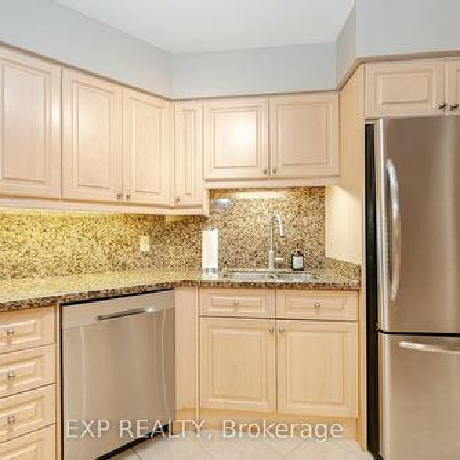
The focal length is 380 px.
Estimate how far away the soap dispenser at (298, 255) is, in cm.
275.0
